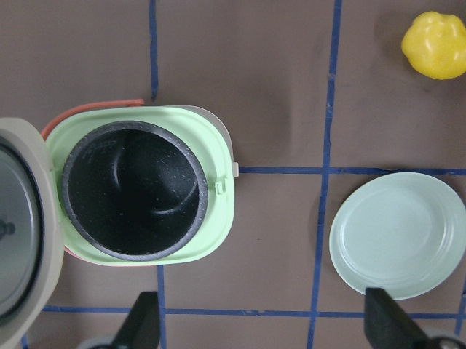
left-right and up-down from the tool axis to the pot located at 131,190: 14.4 cm left / 1.4 cm up
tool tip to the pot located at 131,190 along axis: 27.0 cm
